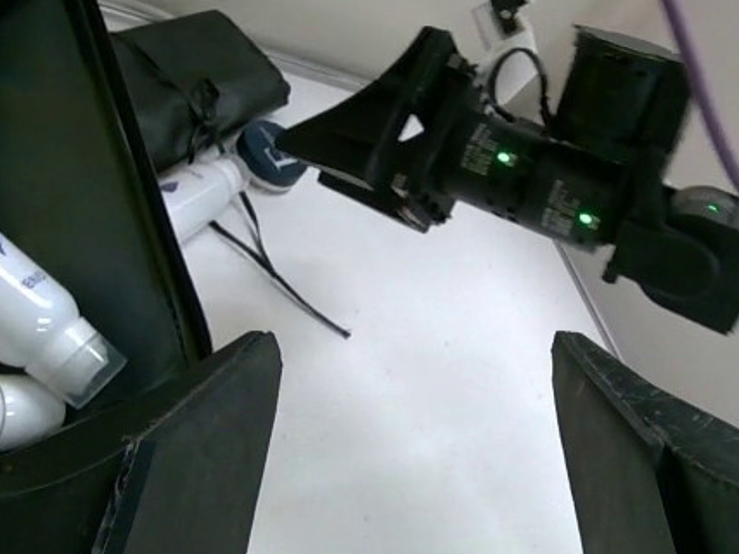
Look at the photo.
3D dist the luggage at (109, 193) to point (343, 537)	26.7 centimeters
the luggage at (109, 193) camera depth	36.9 centimeters
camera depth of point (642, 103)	33.6 centimeters
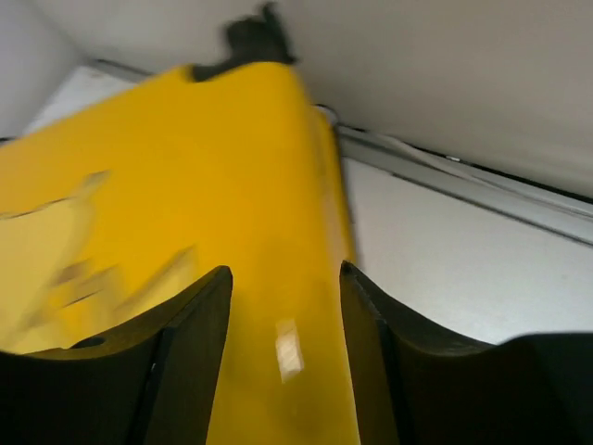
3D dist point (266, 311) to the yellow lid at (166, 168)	11.2 centimeters
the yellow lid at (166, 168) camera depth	22.0 centimeters
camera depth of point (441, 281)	36.7 centimeters
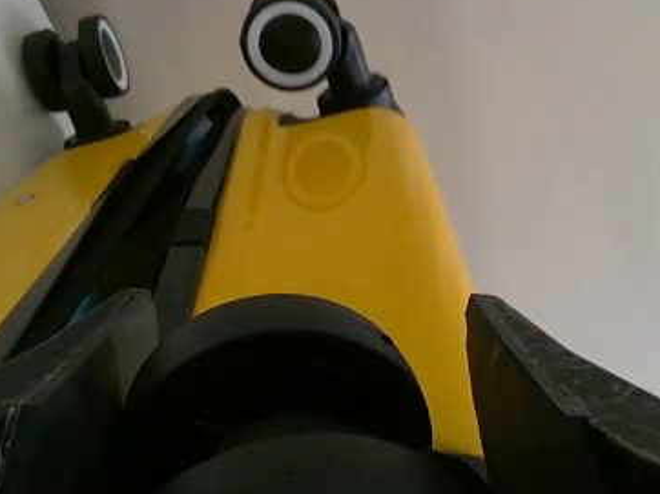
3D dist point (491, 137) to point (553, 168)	7.1 centimeters
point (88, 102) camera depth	42.2 centimeters
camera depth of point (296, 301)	12.4 centimeters
